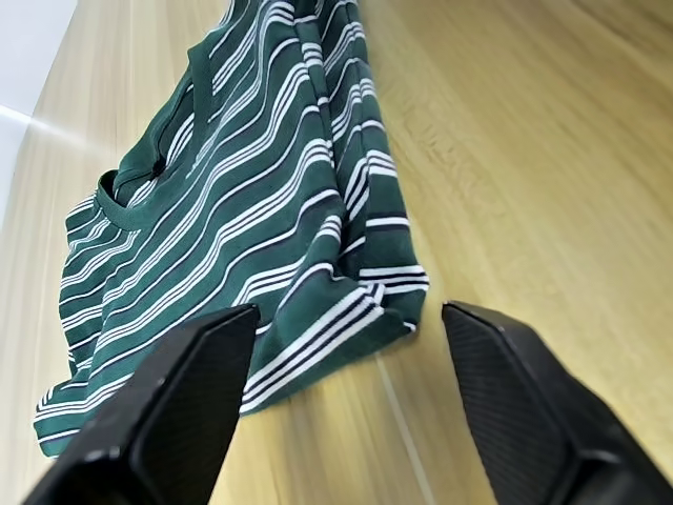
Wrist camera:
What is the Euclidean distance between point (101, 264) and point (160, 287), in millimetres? around 94 millimetres
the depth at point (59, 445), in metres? around 0.192 metres
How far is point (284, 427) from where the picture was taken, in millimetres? around 126 millimetres
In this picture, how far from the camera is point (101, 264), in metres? around 0.249 metres
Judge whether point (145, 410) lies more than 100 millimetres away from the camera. no
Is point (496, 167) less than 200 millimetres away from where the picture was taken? yes
